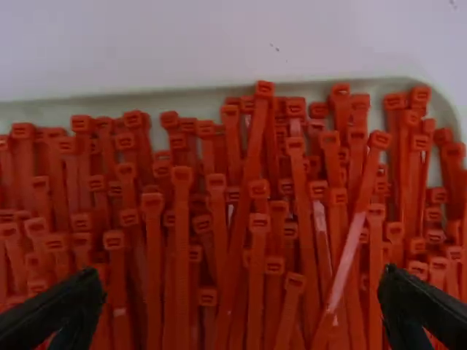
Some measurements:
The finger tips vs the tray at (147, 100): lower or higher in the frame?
lower
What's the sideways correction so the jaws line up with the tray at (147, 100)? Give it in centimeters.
left: 4.9
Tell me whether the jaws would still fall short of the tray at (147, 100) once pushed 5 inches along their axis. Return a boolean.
false
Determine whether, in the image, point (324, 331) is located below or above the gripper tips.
below
